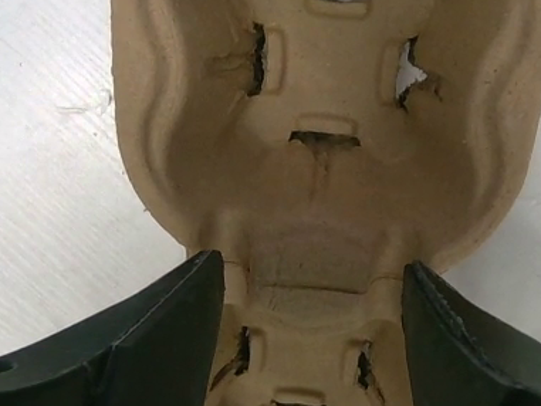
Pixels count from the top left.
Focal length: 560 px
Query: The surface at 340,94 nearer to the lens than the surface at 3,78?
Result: Yep
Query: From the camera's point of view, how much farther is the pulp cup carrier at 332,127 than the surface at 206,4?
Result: 2.9cm
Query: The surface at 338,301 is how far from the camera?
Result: 15.2cm
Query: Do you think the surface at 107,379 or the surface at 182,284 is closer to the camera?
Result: The surface at 107,379
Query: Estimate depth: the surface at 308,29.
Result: 17.0cm
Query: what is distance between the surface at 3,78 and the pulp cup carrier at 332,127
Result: 12.8cm
